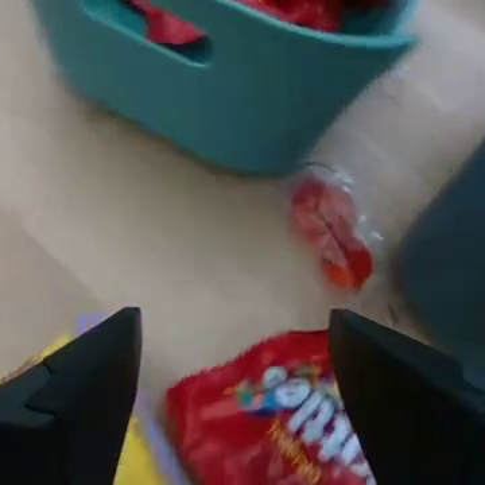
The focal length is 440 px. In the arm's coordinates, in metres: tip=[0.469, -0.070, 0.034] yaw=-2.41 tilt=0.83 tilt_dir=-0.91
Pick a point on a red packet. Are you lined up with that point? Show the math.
Red packet: at (282, 402)
Spot straight below the gripper: (217, 356)
Offset right in the picture ≈ 0.016 m
Offset up in the picture ≈ -0.016 m
Picture right, in the arm's axes = (cos(yaw), sin(yaw)) = (cos(-2.41), sin(-2.41)) = (-0.744, -0.668)
Picture up, in the arm's axes = (-sin(yaw), cos(yaw)) = (0.668, -0.744)
Move = offset right · picture right + offset up · picture up = 0.016 · (-0.744, -0.668) + (-0.016) · (0.668, -0.744) = (-0.023, 0.001) m
New position = tip + move = (0.469, -0.070) + (-0.023, 0.001) = (0.446, -0.069) m
Length of the move = √((-0.023)² + 0.001²) = 0.023 m
Lined up (within 0.02 m)? 0.023 ≥ 0.02, so no
